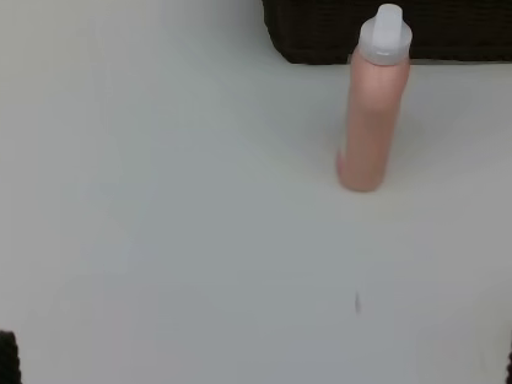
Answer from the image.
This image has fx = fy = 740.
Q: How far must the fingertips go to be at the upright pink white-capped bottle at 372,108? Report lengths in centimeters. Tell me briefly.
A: 30.2 centimetres.
